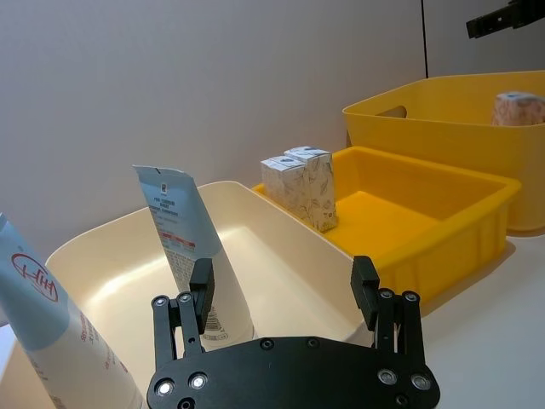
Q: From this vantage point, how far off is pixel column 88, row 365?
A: 20.7 cm.
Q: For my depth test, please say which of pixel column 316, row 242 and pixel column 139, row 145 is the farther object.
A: Farther: pixel column 139, row 145
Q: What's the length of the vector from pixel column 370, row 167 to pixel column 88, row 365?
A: I'd say 39.3 cm.
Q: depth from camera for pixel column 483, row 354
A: Close to 23.7 cm.
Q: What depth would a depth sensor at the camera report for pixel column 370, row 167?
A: 46.6 cm or so.
